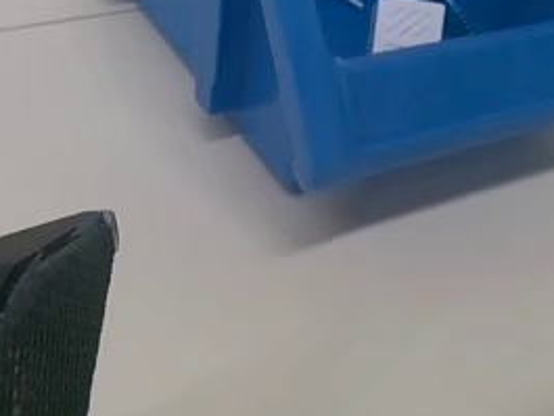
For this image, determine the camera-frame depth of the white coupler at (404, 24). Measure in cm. 24.0 cm
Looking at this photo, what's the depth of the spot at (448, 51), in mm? 205 mm
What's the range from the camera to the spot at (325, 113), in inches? 7.4 in
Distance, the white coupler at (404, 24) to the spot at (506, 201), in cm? 6.0 cm
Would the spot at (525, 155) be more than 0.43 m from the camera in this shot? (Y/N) N
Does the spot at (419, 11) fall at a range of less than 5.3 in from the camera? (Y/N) N
